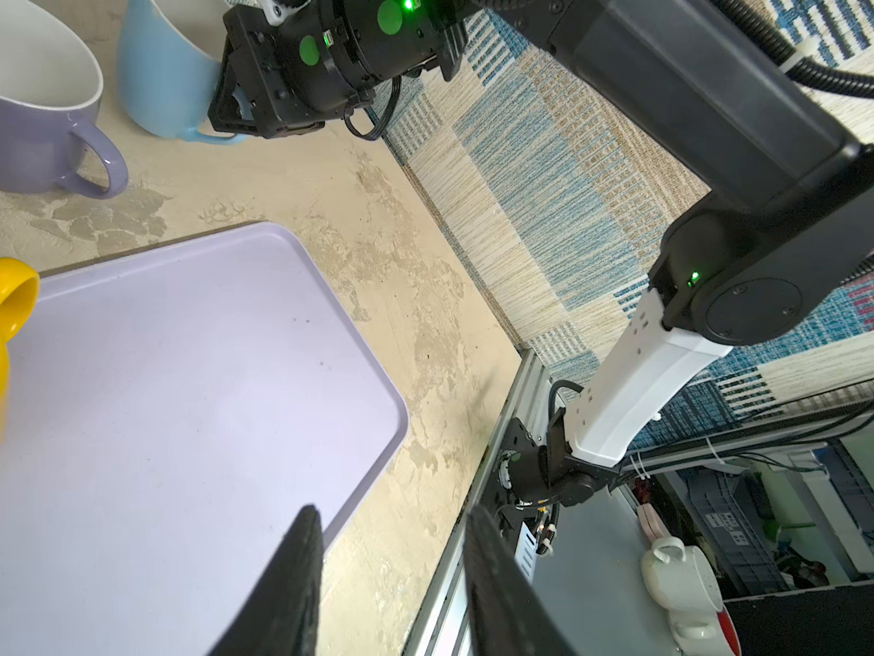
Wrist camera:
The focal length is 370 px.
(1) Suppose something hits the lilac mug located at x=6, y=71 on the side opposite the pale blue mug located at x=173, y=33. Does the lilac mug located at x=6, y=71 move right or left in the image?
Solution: Right
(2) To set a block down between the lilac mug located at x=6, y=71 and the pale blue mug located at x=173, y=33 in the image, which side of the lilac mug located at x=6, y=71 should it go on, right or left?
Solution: Right
